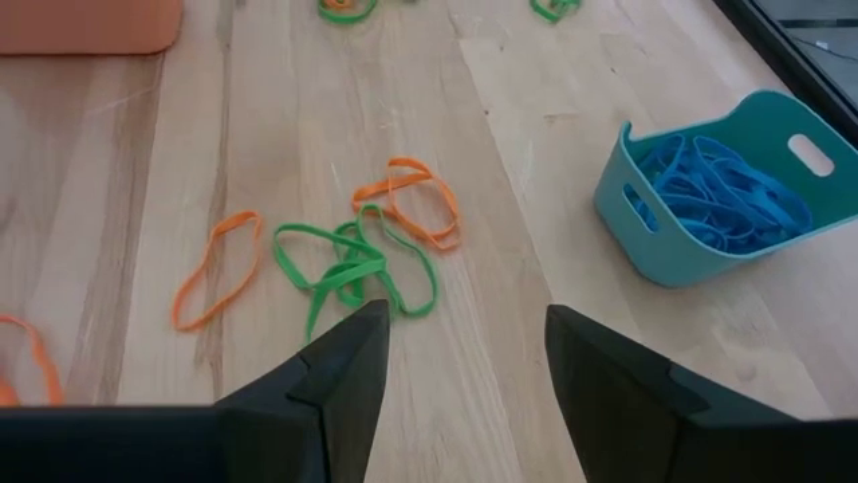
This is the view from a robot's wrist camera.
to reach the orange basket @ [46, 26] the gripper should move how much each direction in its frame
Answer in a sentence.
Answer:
Using the gripper's own axes, the move from the fingertips to the orange basket @ [46, 26] is 26.8 centimetres to the left, 9.0 centimetres up and 22.6 centimetres forward.
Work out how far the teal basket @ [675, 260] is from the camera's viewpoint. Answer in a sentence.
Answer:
By my estimate, the teal basket @ [675, 260] is 24.2 centimetres from the camera.
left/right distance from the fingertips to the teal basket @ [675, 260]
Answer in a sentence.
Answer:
The lateral move that lines the hand up with the teal basket @ [675, 260] is 12.6 centimetres to the right.
